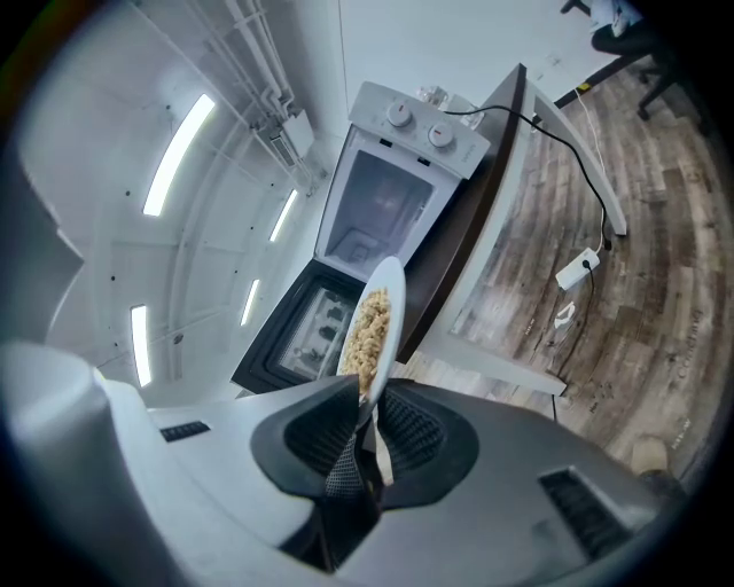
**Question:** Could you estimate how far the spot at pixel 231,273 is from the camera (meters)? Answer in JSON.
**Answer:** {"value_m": 3.297}

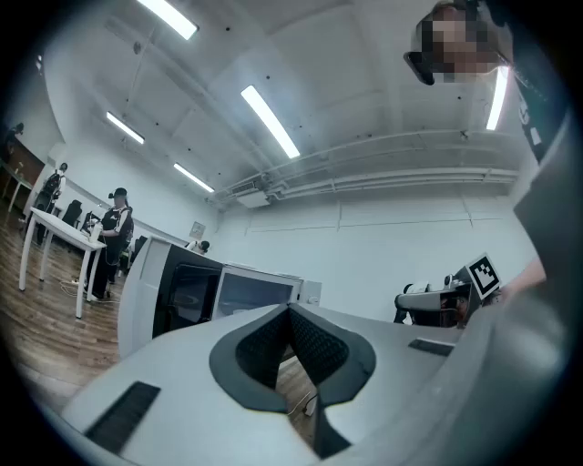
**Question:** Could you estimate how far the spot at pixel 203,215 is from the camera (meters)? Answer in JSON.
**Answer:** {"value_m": 4.349}

